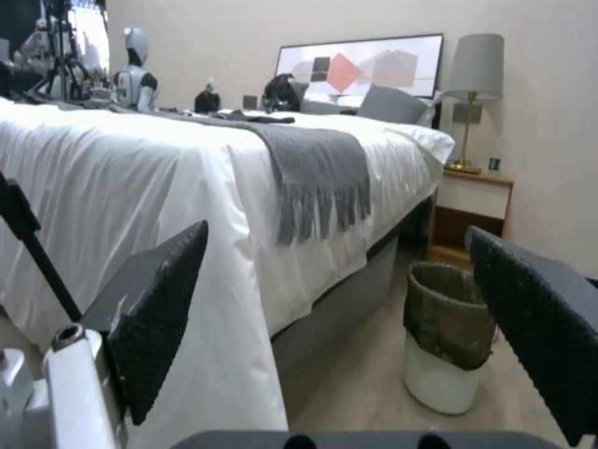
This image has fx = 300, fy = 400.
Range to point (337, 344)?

About 1.031 metres.

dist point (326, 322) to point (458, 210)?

About 1.149 metres.

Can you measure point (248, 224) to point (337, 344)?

About 0.660 metres.

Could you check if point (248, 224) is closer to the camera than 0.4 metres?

No.

